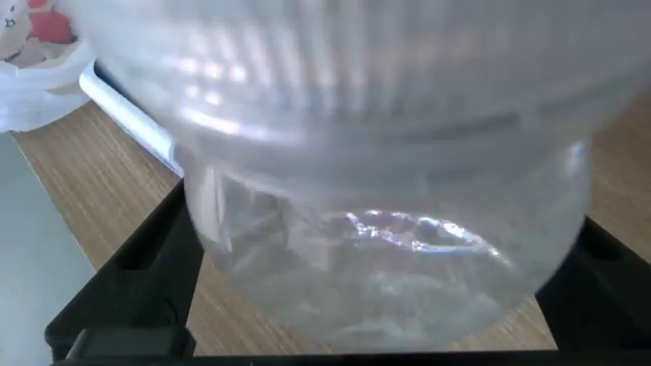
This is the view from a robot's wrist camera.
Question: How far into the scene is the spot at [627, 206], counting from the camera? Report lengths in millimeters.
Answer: Somewhere near 189 mm.

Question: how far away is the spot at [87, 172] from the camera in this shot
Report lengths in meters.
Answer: Somewhere near 0.246 m.

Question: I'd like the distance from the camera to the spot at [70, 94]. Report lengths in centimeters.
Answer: Close to 24.8 cm.

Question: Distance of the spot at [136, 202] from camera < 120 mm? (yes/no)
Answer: no

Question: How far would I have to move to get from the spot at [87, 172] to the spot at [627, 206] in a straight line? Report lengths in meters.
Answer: roughly 0.354 m

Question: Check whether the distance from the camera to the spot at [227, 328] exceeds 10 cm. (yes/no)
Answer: yes

